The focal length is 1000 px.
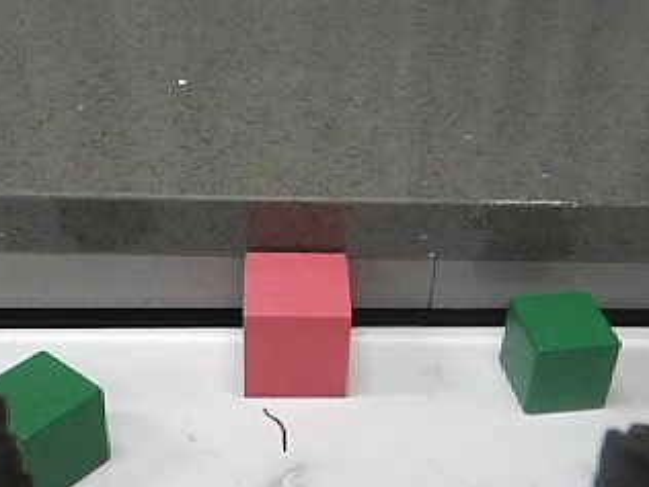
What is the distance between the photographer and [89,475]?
52.2cm

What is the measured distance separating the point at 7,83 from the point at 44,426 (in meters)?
0.290

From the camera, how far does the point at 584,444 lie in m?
0.555

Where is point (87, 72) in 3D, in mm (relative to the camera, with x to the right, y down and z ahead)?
(-164, -118, 700)

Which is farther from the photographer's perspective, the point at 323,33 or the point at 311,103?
the point at 323,33

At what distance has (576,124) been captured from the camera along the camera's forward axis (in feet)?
2.193

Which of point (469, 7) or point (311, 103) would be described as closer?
point (311, 103)

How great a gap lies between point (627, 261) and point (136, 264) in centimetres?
29.7

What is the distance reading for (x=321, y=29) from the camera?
783 millimetres

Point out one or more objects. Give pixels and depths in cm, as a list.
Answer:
- pink cube (294, 323): 54.4 cm

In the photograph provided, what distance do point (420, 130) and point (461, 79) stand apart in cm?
8.8

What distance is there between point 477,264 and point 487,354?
0.056m

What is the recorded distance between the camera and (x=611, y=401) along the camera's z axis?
1.919ft

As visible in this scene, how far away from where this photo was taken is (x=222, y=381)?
1.922 ft

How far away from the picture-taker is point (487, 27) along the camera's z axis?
2.628 feet

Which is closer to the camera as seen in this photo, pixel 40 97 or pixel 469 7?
pixel 40 97

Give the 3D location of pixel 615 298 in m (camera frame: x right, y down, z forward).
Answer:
(0.184, 0.035, 0.636)

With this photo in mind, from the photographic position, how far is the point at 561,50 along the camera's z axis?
0.768m
